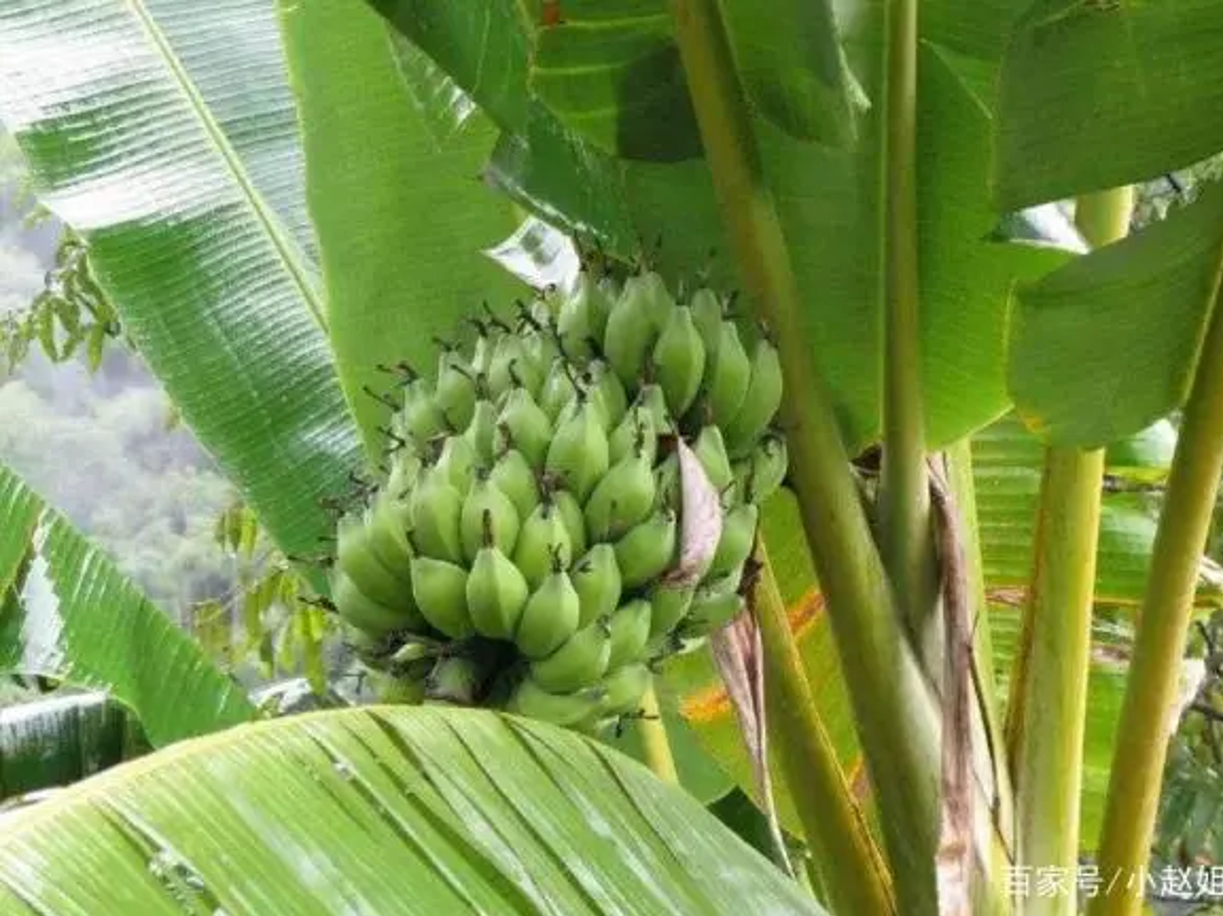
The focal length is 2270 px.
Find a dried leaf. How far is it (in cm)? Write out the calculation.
Position in the image: (749, 709)
Opposite edges: (734, 622), (787, 872)
Size in the image = √((787 - 734)² + (872 - 622)²) = 256 px
Physical size ≈ 21.1 cm
Depth = focal length × physical size / size in the image = 2270 × 21.1 / 256 = 187.1 cm
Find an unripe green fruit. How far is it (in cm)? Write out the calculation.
Position in the image: (757, 399)
Opposite edges: (738, 454), (770, 342)
Size in the image = √((770 - 738)² + (454 - 342)²) = 116 px
Physical size ≈ 9.6 cm
Depth = focal length × physical size / size in the image = 2270 × 9.6 / 116 = 187.9 cm
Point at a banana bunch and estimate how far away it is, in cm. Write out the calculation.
Position in the image: (560, 503)
Opposite edges: (382, 698), (725, 304)
Size in the image = √((725 - 382)² + (698 - 304)²) = 522 px
Physical size ≈ 40.0 cm
Depth = focal length × physical size / size in the image = 2270 × 40.0 / 522 = 173.9 cm
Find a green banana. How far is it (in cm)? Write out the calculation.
Position in the image: (494, 590)
Opposite edges: (486, 512), (499, 637)
Size in the image = √((499 - 486)² + (637 - 512)²) = 126 px
Physical size ≈ 9.1 cm
Depth = focal length × physical size / size in the image = 2270 × 9.1 / 126 = 163.9 cm
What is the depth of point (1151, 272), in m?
2.04
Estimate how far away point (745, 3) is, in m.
1.91
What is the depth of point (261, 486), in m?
2.30
